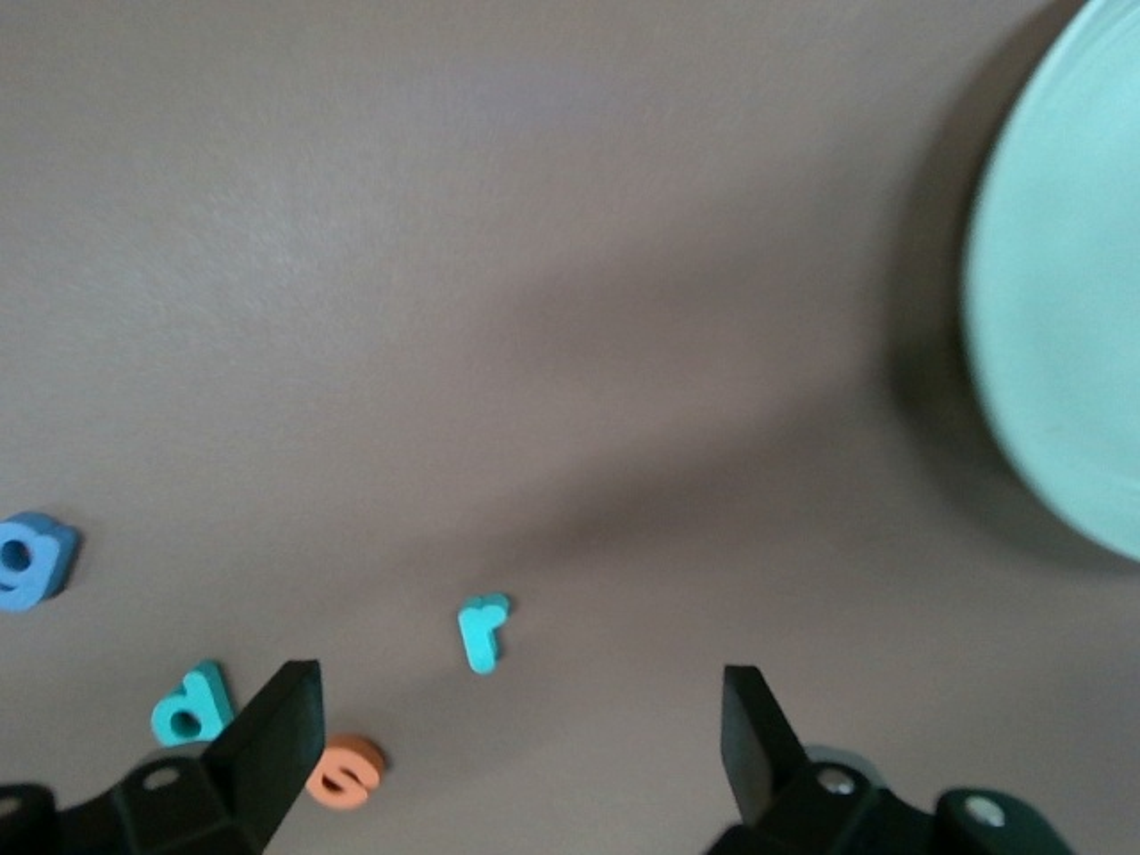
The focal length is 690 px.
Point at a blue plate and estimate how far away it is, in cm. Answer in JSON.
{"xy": [1051, 310], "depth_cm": 20.9}
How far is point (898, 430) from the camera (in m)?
0.23
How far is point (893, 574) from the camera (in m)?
0.24
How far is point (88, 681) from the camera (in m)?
0.24
